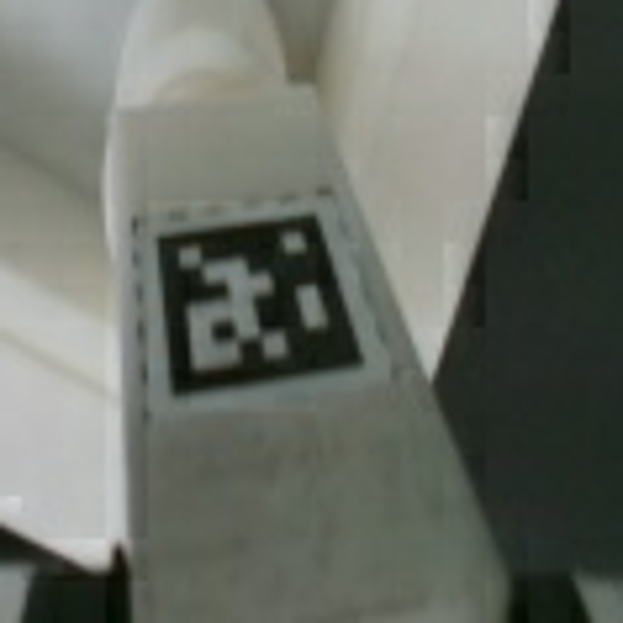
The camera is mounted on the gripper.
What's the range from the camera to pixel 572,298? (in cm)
18.3
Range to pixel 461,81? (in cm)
13.6
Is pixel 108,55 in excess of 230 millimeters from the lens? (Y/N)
N.
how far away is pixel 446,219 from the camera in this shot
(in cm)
14.2
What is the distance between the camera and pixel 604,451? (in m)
0.195
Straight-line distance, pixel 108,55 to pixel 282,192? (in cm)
6.9
